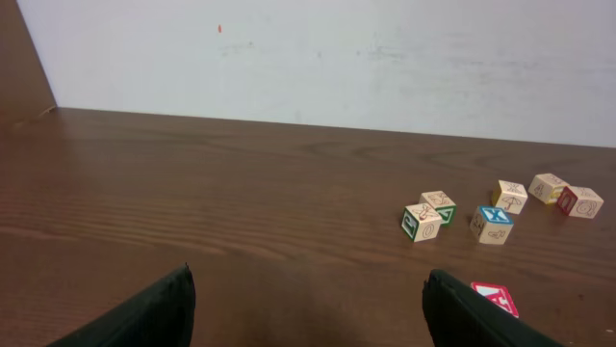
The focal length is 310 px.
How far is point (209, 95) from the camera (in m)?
0.597
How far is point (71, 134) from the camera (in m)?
0.526
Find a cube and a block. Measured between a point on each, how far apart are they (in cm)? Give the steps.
Cube: pixel (491, 222), depth ≈ 34.0 cm
Block: pixel (437, 199), depth ≈ 37.1 cm
Gap in the image plane ≈ 5.2 cm
Depth gap = 37.1 - 34.0 = 3.1 cm
Distance = sqrt(gap in the image plane^2 + depth gap^2) = sqrt(5.2^2 + 3.1^2) = 6.1 cm
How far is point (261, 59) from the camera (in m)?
0.557
